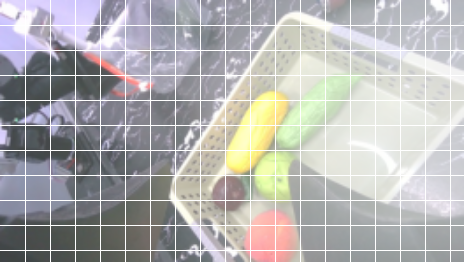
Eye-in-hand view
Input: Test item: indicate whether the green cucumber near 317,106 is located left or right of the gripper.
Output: Right
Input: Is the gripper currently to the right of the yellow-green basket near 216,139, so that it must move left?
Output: Yes
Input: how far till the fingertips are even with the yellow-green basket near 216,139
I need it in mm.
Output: 130 mm
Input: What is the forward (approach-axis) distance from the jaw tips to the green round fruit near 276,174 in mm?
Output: 59 mm
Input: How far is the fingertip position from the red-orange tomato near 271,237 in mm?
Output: 167 mm
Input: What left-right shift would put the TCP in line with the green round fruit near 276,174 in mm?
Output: Right by 54 mm
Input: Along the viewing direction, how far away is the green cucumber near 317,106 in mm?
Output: 290 mm
